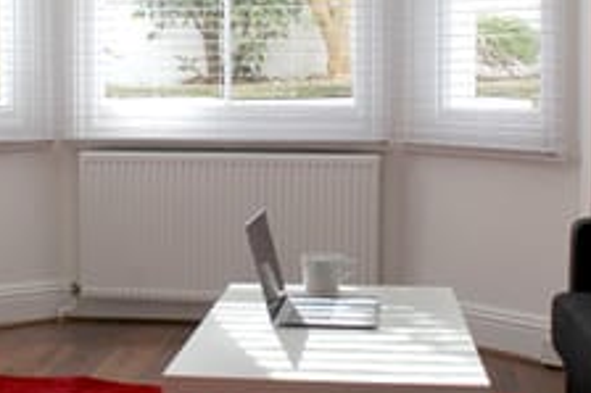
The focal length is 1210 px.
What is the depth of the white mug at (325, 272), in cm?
334.0
